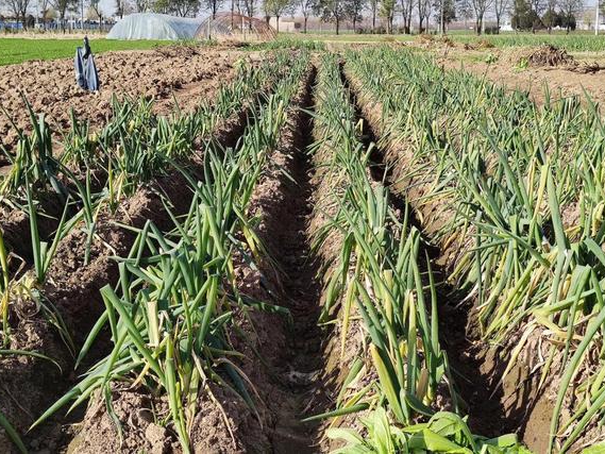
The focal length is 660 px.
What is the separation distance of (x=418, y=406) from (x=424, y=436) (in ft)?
0.45

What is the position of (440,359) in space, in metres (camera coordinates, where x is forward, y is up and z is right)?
(2.19, -0.44, 0.46)

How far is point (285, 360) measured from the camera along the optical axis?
3.03 meters

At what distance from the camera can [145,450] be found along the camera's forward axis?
210cm

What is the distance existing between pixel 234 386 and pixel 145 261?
544mm

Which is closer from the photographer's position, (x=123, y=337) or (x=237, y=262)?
(x=123, y=337)

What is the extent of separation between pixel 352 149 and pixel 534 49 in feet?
48.9

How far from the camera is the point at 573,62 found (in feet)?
57.8

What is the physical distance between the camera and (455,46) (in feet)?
95.2

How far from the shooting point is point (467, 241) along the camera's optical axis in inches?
149

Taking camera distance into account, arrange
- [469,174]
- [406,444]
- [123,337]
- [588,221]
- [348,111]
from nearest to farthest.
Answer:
[406,444] < [123,337] < [588,221] < [469,174] < [348,111]

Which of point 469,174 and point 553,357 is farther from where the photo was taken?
point 469,174

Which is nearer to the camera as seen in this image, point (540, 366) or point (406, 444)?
point (406, 444)

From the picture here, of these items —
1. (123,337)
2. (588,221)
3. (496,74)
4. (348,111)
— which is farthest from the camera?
(496,74)

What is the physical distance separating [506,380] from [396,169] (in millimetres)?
3563

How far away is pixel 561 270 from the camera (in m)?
2.23

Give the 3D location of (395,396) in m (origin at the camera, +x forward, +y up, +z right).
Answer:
(1.87, -0.48, 0.26)

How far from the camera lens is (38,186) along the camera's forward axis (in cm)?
438

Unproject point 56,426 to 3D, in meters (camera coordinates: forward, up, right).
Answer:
(2.50, -0.75, -0.93)

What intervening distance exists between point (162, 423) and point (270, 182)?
9.83 feet

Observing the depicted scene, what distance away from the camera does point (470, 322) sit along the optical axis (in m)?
3.20

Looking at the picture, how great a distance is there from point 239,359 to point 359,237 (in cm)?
72

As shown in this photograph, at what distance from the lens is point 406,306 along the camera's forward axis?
2185mm
